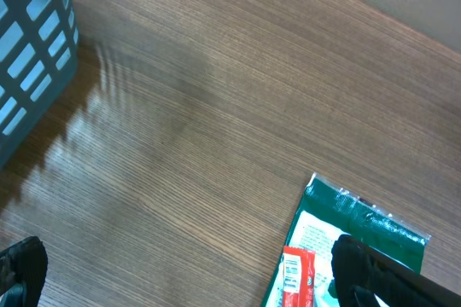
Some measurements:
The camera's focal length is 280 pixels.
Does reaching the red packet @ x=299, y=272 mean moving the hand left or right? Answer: right
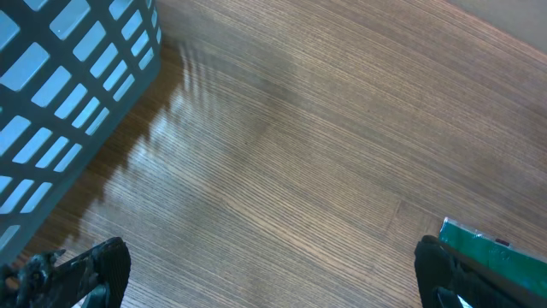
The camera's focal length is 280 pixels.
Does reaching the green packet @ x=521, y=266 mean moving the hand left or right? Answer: right
